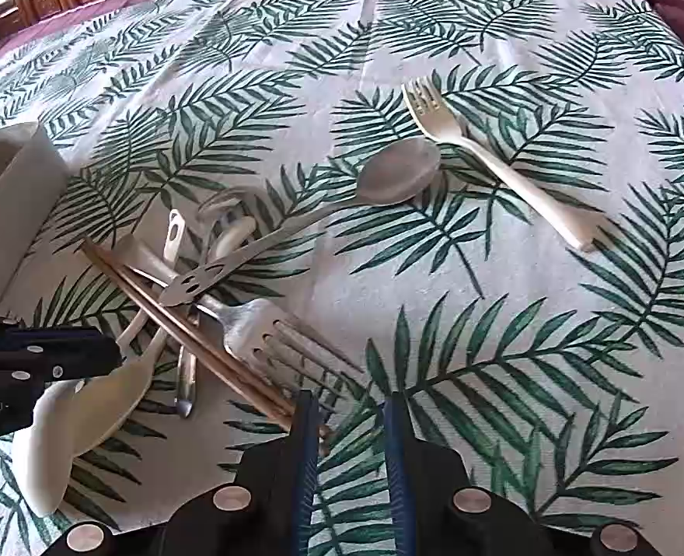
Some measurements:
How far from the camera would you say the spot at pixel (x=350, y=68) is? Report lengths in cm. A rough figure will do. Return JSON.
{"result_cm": 35}
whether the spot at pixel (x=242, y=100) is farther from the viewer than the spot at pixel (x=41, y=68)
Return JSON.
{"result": false}
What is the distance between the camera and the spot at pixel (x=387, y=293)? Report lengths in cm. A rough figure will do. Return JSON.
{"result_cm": 22}
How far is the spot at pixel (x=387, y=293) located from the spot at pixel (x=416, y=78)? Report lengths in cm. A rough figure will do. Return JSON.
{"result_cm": 19}
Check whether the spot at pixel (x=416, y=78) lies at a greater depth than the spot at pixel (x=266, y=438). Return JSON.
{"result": true}
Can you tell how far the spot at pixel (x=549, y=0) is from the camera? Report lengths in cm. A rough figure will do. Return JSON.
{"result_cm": 40}
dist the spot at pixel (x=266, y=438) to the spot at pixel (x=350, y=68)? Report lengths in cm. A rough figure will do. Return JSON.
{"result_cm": 28}
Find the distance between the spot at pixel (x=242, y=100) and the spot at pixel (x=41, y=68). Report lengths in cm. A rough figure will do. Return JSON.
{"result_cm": 44}
